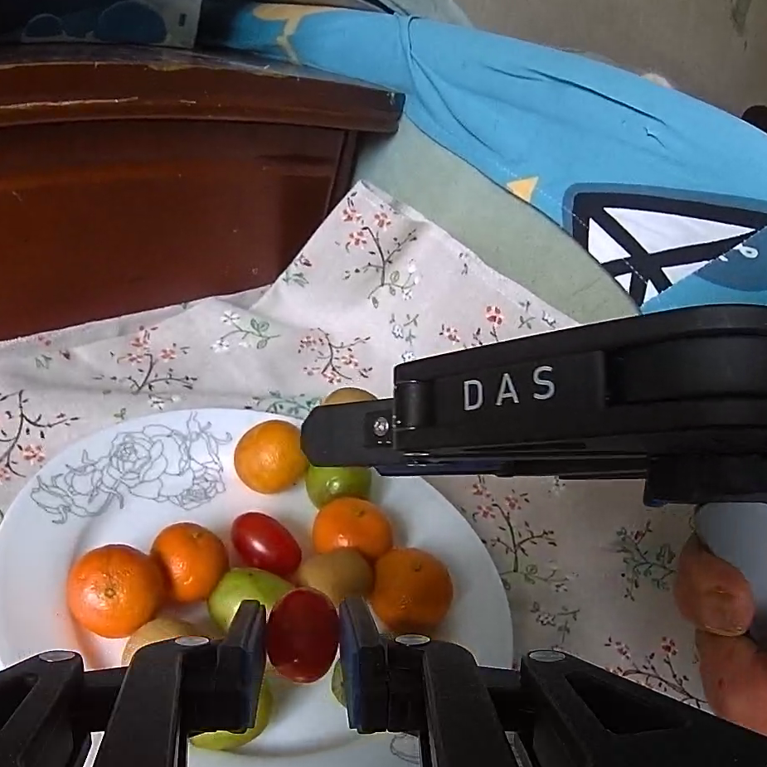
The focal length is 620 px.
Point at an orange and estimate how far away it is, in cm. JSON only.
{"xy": [115, 586], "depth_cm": 19.5}
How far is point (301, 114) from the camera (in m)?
0.319
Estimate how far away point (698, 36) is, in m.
1.076
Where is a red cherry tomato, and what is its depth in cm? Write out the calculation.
Pixel: (263, 541)
Opposite edges: (231, 532), (301, 554)
Span in pixels = √((301 - 231)² + (554 - 532)²) = 73 px
Actual span ≈ 2.8 cm
Distance = focal length × actual span / span in pixels = 620 × 2.8 / 73 = 23.8 cm
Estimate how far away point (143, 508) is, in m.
0.262
